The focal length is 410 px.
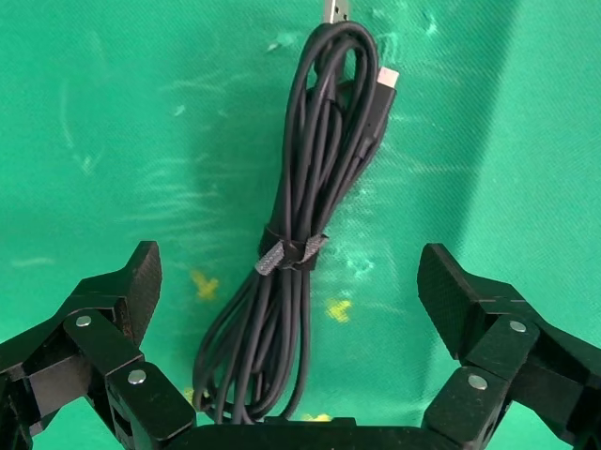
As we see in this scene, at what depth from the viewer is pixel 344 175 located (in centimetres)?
15.8

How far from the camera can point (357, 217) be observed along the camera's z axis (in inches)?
7.36

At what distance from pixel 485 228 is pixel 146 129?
158mm

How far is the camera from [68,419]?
0.658 ft

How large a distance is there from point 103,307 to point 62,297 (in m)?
0.10

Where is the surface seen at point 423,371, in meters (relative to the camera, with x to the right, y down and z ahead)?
(0.059, 0.072, 0.203)

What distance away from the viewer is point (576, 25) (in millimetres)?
176

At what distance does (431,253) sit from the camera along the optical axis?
15.2 cm

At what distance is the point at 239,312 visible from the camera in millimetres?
179

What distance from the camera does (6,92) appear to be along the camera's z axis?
0.17 meters

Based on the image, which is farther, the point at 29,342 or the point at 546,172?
the point at 546,172

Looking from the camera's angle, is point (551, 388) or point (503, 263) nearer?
point (551, 388)

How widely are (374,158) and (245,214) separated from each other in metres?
0.06

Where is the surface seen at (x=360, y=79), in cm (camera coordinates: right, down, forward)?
(2.1, -5.3, 15.0)

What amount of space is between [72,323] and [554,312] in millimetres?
203

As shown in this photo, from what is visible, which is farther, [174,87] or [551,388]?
[174,87]

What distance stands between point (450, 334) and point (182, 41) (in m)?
0.15

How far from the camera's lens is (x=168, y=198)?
181 mm

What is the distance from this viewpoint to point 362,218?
0.19 metres

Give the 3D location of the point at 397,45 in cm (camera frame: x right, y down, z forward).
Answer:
(4.0, -7.5, 17.4)

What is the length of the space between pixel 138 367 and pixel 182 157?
0.371 feet
